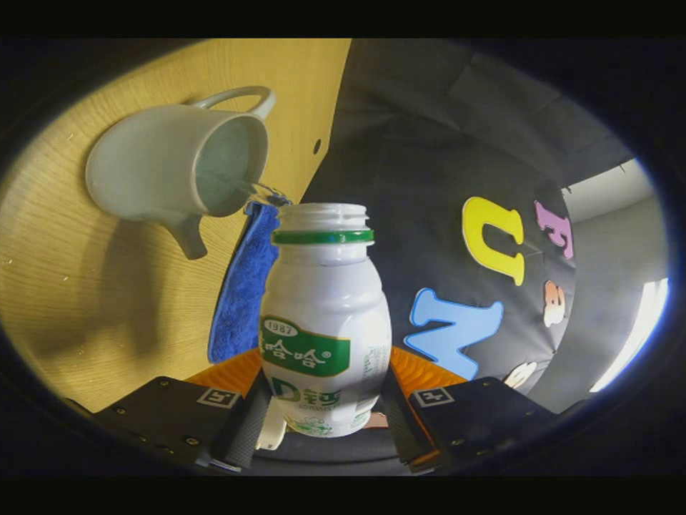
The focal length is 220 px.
please estimate depth for the surface at (448, 345)
Round it.
The camera sees the surface at (448, 345) at a depth of 21 in.
Depth to the surface at (331, 405), please. Round it.
Relative to the camera, the surface at (331, 405) sits at a depth of 3 in.
Check which of the surface at (454, 341) and the surface at (321, 222) is farther from the camera.
Seen from the camera, of the surface at (454, 341) and the surface at (321, 222) the further one is the surface at (454, 341).
dist the surface at (448, 345) to the surface at (288, 289)? Round it.
The direct distance between the surface at (448, 345) and the surface at (288, 289) works out to 25 in.
The surface at (454, 341) to the surface at (364, 142), how far? Round it.
The Euclidean distance from the surface at (454, 341) to the surface at (364, 142) measures 29 in.
What's the z-distance of the surface at (364, 142) from the camera? Round it.
The surface at (364, 142) is at a depth of 22 in.
At what distance from the camera does the surface at (390, 249) appear? Round it.
The surface at (390, 249) is at a depth of 21 in.
Is distance camera to the surface at (288, 289) smaller than 6.9 in? True or false?
True
